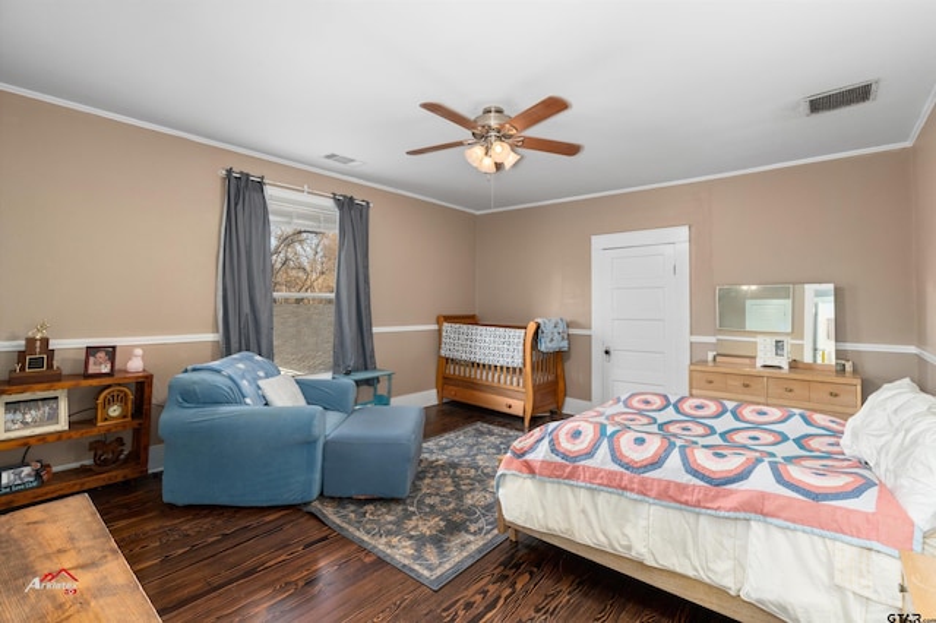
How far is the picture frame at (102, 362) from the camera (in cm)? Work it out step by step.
Edge pixels: (84, 360), (115, 360)
Actual span ≈ 20.6 cm
Span in the image = 115 - 84 = 31 px
Focal length ≈ 430 px
Distance = focal length * actual span / span in the image = 430 * 20.6 / 31 = 285.7 cm
